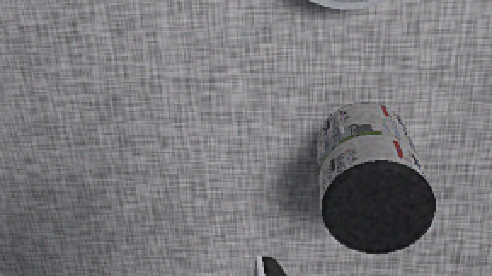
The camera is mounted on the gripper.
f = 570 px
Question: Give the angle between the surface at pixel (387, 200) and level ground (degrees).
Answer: roughly 0 degrees

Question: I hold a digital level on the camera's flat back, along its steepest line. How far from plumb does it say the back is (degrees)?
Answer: roughly 64 degrees

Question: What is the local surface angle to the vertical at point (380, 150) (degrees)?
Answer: roughly 0 degrees

